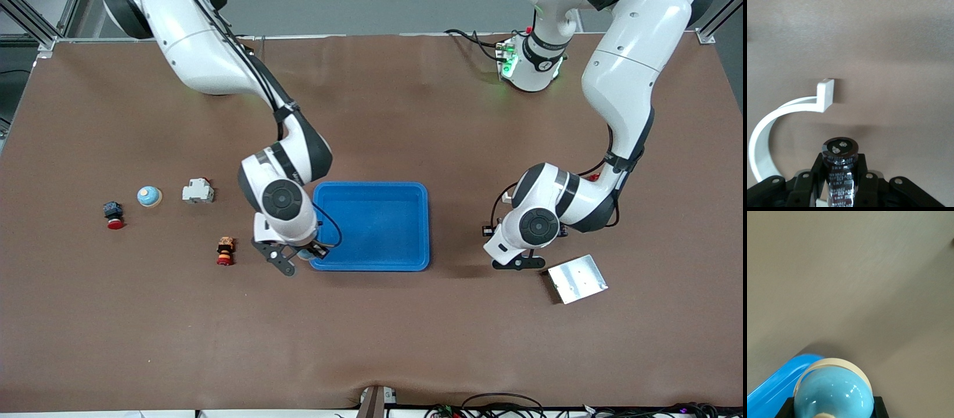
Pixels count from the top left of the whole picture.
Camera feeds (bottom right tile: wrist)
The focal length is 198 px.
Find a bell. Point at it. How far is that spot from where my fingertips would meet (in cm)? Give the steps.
Where the fingertips would meet: pixel (834, 405), depth ~ 16.4 cm
Bell: pixel (832, 410), depth ~ 12.0 cm
Forward = object depth - fingertip depth = 12.0 - 16.4 = -4.4 cm
Right of the fingertips ~ 0.2 cm
Down from the fingertips ~ -1.3 cm
Distance = sqrt(forward**2 + right**2 + down**2) = sqrt((-4.4)**2 + 0.2**2 + (-1.3)**2) = 4.6 cm
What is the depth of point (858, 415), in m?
0.124
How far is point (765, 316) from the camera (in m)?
0.251
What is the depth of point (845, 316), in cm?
25.9
